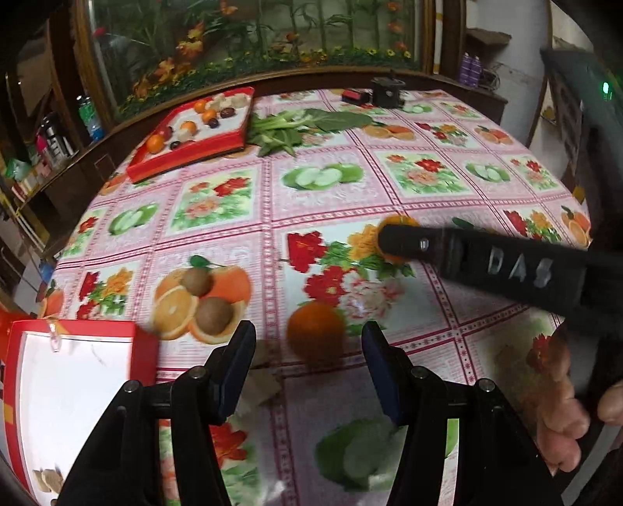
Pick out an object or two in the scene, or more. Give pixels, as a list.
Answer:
- white floor (78, 389)

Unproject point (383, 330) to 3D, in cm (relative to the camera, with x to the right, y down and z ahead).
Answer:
(4.8, 4.2, 14.4)

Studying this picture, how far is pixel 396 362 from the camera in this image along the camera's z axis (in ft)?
0.272

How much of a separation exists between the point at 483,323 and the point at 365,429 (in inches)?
4.34

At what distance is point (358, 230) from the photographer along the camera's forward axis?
0.642ft

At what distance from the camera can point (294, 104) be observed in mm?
418

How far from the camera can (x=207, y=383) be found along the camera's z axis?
2.78 inches

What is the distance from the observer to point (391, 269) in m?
0.171

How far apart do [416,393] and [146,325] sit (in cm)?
18.8

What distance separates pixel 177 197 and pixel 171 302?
146mm

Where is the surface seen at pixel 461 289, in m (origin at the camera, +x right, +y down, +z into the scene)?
(0.116, 0.020, 0.155)

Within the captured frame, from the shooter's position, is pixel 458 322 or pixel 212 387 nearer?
pixel 212 387

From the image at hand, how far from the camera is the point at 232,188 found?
0.811ft

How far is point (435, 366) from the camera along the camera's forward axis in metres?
0.125

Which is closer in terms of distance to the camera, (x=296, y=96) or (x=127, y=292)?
(x=127, y=292)

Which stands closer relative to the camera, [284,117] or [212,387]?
[212,387]

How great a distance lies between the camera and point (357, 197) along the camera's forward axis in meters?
0.219

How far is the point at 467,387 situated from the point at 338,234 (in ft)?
0.490
